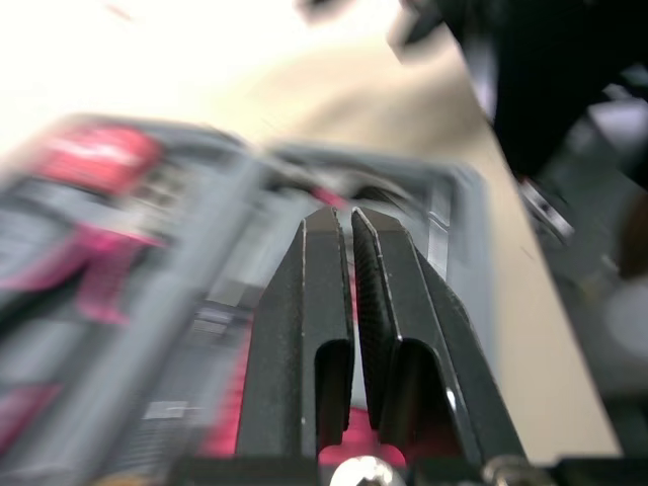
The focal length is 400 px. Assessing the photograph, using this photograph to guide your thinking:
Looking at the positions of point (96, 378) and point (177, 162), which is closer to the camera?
point (96, 378)

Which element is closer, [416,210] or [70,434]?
[70,434]

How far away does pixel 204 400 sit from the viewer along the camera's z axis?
0.13m

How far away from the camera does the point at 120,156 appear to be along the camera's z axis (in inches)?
9.19

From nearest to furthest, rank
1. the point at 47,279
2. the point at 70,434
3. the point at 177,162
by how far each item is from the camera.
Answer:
the point at 70,434 → the point at 47,279 → the point at 177,162

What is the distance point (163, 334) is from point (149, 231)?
2.46 inches

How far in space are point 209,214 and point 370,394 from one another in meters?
0.15

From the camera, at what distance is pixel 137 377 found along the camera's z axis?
138 millimetres

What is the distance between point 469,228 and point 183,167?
160 millimetres

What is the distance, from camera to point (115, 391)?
0.443ft

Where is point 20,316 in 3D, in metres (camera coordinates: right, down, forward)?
(-0.123, 0.030, 0.158)

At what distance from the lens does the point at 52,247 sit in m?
0.18

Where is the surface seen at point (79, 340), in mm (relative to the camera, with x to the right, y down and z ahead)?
(-95, 38, 151)

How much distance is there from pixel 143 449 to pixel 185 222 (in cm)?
10.7

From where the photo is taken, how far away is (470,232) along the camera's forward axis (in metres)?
0.18

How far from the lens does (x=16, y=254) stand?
7.10 inches

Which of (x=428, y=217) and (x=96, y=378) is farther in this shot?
(x=428, y=217)

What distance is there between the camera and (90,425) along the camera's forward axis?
127mm

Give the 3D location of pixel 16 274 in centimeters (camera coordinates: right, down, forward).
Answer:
(-13.6, 1.5, 17.3)

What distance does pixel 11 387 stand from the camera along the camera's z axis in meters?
0.14

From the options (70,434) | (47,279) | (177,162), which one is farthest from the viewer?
(177,162)

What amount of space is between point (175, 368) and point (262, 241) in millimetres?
68
